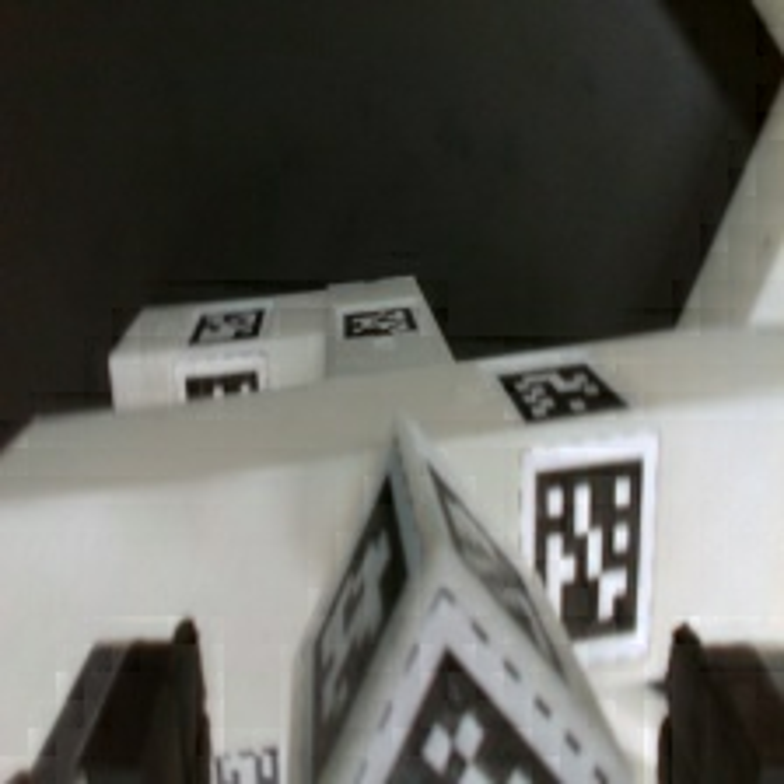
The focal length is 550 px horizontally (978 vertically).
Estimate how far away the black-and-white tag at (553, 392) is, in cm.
11.7
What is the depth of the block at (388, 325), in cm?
15.2
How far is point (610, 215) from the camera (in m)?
0.19
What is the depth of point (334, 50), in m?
0.17
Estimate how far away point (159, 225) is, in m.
0.18
